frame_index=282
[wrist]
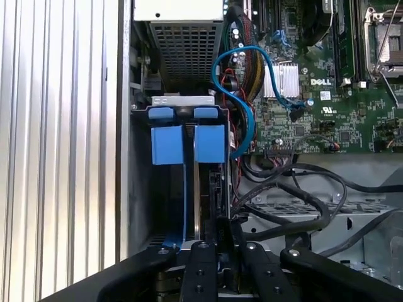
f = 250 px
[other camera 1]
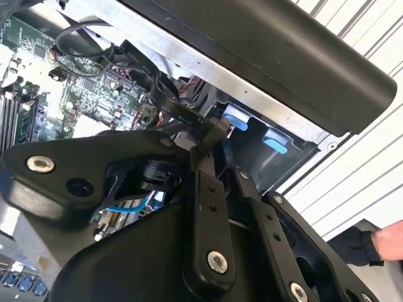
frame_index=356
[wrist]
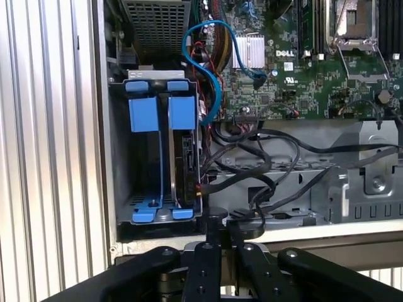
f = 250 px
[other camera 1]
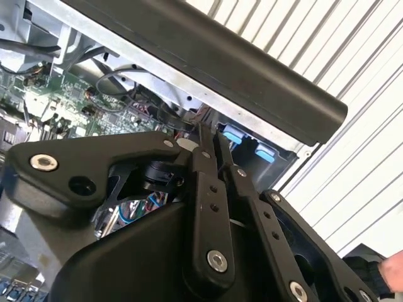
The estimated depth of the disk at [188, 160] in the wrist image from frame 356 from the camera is 8.2 inches.
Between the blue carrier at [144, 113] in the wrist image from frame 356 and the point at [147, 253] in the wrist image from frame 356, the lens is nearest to the point at [147, 253] in the wrist image from frame 356.
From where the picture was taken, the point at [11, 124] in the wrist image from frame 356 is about 12.7 inches away.
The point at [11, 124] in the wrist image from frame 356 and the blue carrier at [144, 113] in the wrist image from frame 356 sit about 9.4 inches from each other.
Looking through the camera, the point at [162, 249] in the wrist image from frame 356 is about 4.2 inches away.
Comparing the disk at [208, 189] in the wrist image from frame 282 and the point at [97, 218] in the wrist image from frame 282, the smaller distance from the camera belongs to the disk at [208, 189] in the wrist image from frame 282.
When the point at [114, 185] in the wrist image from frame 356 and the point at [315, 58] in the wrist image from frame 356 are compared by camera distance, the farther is the point at [315, 58] in the wrist image from frame 356.
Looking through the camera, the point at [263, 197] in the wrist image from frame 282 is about 12.3 inches away.
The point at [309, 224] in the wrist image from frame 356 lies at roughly 8.6 inches from the camera.
